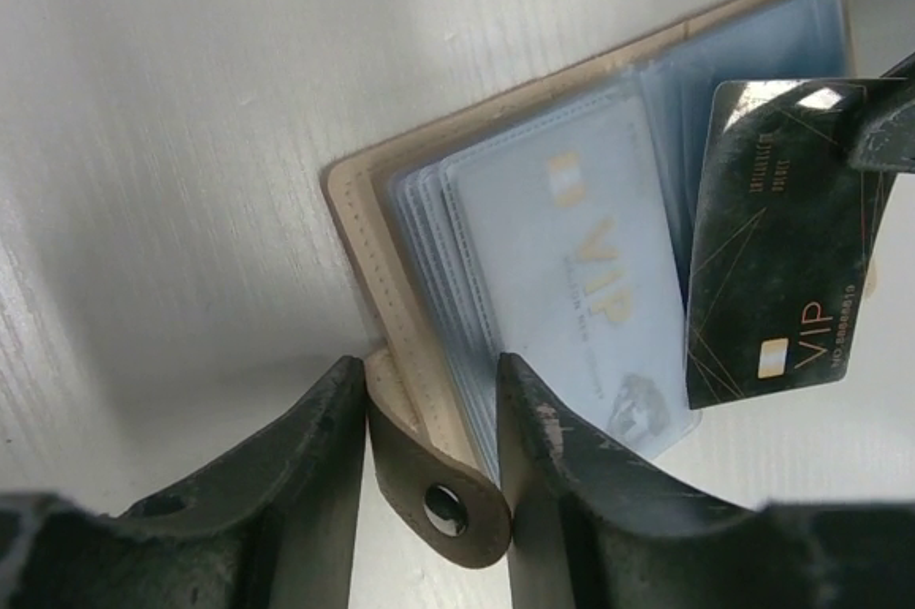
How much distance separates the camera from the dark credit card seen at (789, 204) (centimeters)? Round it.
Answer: 17 cm.
